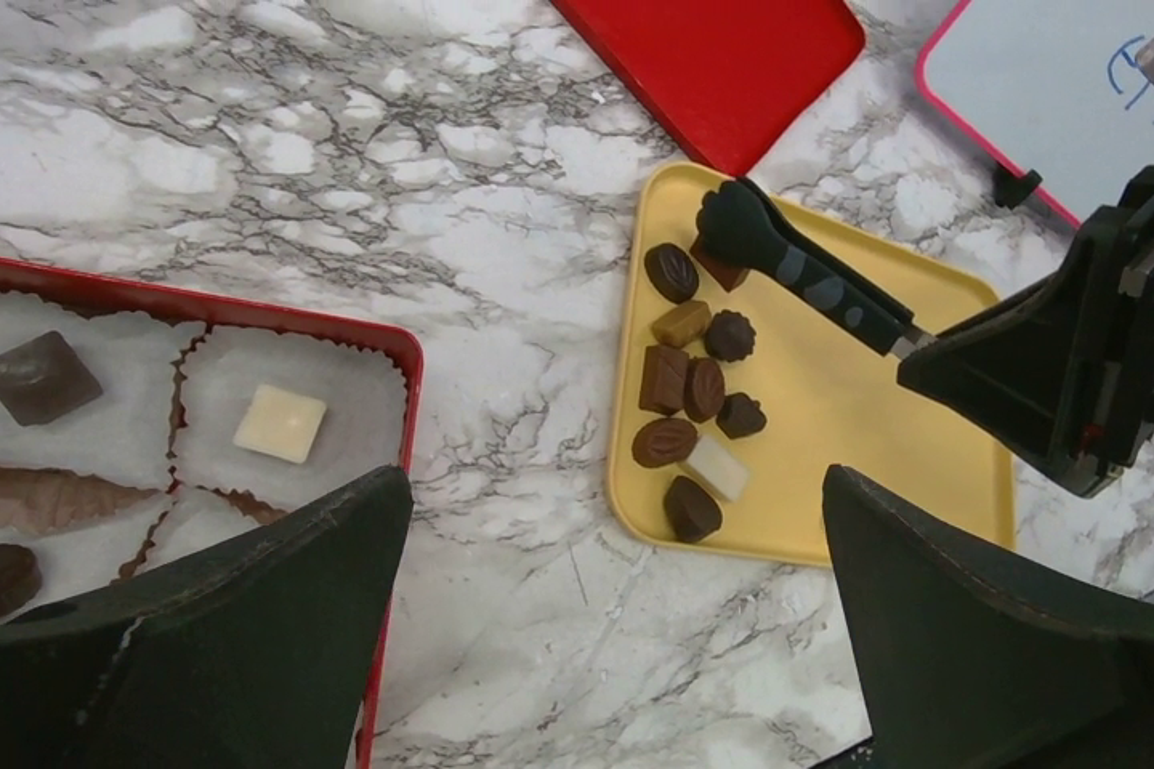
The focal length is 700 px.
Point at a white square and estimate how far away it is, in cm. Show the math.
Position in the image: (281, 423)
Edges: (270, 456), (289, 391)
Apparent size = √((289 − 270)² + (456 − 391)²) = 68 px
Real size ≈ 2.7 cm
Depth = focal length × real size ÷ apparent size = 700 × 2.7 ÷ 68 = 27.8 cm
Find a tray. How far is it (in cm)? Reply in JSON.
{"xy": [858, 418], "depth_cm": 44.5}
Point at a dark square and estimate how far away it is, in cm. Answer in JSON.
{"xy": [37, 375], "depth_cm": 24.5}
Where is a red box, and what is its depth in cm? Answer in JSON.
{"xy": [393, 345], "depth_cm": 28.7}
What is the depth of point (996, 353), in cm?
28.1
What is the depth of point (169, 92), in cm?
30.1
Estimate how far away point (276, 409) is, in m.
0.28
